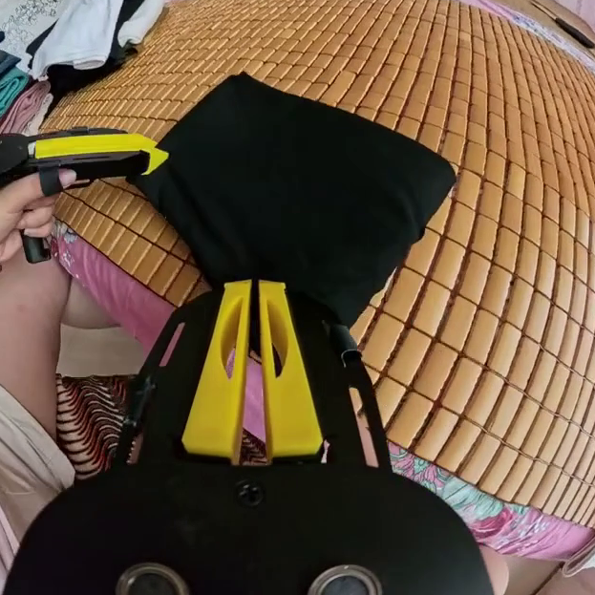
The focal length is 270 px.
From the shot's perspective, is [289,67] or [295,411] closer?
[295,411]

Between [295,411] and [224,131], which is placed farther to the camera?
[224,131]

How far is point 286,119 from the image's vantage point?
0.744ft

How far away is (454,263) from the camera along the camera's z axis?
0.19 metres

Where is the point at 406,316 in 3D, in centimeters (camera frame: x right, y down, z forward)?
(7.9, 1.4, 18.8)

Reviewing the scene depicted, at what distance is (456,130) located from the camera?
216mm

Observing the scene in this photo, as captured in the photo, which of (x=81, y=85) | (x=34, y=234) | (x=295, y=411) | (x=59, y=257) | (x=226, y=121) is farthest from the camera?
(x=81, y=85)

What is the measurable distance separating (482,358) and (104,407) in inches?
16.51

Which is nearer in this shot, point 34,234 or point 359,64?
point 34,234

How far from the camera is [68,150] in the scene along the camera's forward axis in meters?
0.14

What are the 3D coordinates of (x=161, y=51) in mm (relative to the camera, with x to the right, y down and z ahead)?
(-250, -496, 345)

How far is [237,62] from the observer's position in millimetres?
295

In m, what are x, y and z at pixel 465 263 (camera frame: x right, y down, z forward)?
(0.133, -0.025, 0.189)

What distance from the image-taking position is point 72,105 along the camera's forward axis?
36.6 centimetres

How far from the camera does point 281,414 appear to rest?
66 mm

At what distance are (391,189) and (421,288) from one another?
0.259 feet

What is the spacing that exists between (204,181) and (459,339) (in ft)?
0.82

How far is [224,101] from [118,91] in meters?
0.31

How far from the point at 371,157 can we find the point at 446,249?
0.316ft

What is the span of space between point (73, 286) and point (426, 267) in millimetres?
511

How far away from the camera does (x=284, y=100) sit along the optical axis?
23.4 centimetres

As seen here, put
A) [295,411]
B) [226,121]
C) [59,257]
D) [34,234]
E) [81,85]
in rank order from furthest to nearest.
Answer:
[81,85] → [59,257] → [226,121] → [34,234] → [295,411]

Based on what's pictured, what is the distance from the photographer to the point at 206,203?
8.50 inches
